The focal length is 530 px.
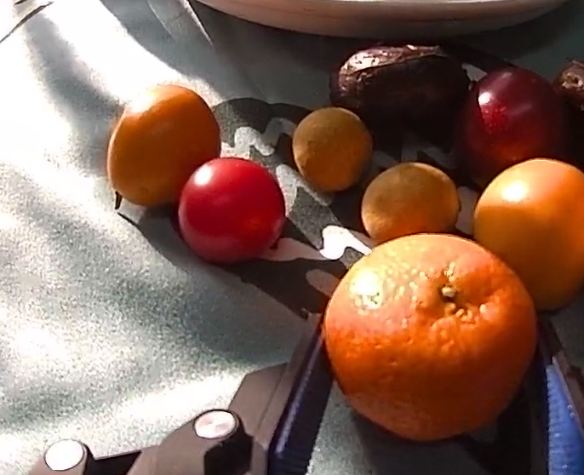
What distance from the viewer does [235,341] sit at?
141 millimetres

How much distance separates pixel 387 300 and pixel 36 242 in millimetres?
124

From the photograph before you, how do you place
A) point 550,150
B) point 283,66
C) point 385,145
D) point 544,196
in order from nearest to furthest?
point 544,196, point 550,150, point 385,145, point 283,66

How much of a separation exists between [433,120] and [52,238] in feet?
0.432

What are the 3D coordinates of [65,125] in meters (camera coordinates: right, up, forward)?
(-0.093, 0.041, 0.192)

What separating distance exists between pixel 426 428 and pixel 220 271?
75 millimetres

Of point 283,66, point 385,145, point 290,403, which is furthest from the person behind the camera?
point 283,66

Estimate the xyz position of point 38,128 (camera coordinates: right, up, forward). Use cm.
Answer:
(-10.6, 4.0, 19.3)

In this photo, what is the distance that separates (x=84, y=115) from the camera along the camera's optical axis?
19.5cm

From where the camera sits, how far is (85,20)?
0.235 metres

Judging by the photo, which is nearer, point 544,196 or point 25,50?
point 544,196

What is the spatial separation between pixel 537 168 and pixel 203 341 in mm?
102

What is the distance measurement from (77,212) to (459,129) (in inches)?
5.08

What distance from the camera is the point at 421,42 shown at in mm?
199

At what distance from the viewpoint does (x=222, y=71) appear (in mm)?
202

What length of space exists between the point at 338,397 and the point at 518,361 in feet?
0.166

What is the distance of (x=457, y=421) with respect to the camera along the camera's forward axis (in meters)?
0.096

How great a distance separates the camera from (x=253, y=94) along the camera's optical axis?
194 millimetres

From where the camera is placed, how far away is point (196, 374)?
13.8cm

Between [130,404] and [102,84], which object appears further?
[102,84]

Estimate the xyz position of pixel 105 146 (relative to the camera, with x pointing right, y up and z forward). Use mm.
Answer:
(-71, 32, 186)

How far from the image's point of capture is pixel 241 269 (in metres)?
0.151

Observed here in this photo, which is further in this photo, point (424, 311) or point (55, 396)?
point (55, 396)
